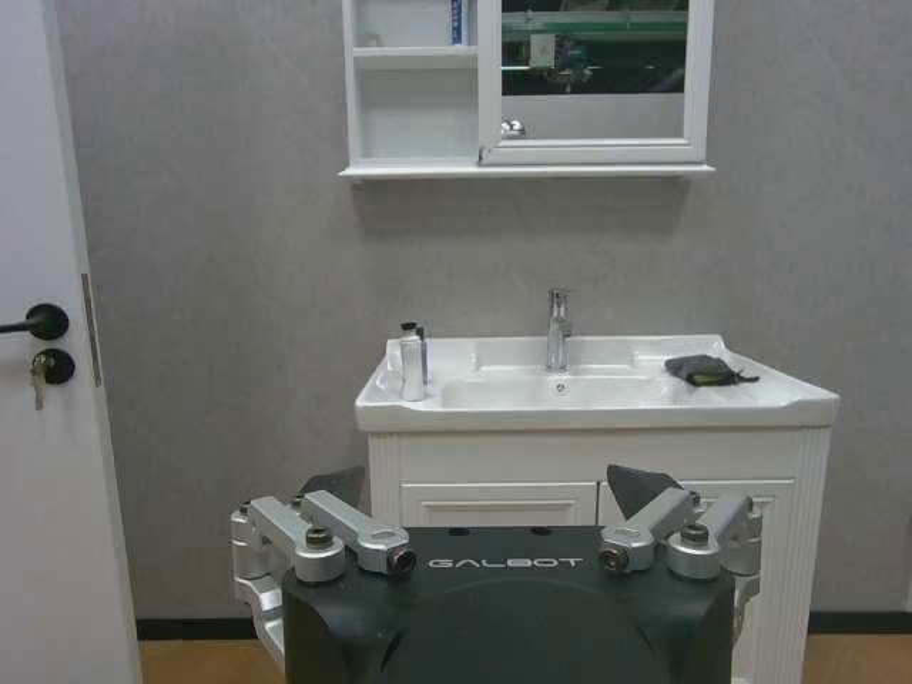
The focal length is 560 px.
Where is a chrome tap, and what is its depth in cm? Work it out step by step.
Pixel: (559, 328)
Endpoints: (557, 371), (562, 291)
Size in pixels = √((562 − 557)² + (371 − 291)²) = 80 px
Actual size ≈ 18.4 cm
Depth = focal length × actual size ÷ size in pixels = 560 × 18.4 ÷ 80 = 128.8 cm
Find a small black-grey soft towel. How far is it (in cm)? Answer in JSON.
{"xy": [706, 371], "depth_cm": 114.5}
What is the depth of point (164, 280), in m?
1.33
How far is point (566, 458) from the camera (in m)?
0.92
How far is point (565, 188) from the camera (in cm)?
128.8
